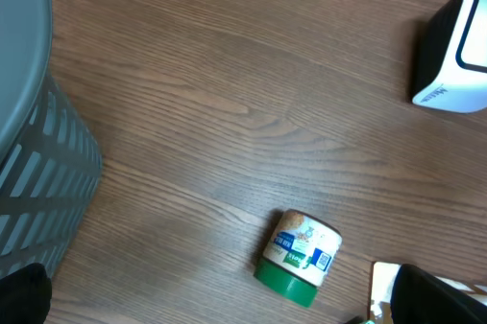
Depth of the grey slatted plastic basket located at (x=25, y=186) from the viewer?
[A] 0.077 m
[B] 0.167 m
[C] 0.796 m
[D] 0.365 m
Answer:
[B]
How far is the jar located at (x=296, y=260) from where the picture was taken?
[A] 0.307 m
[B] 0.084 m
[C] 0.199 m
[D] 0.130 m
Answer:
[A]
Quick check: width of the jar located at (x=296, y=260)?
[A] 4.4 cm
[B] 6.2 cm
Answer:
[B]
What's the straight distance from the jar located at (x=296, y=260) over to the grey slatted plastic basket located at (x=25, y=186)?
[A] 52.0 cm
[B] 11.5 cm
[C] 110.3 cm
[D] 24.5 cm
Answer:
[D]
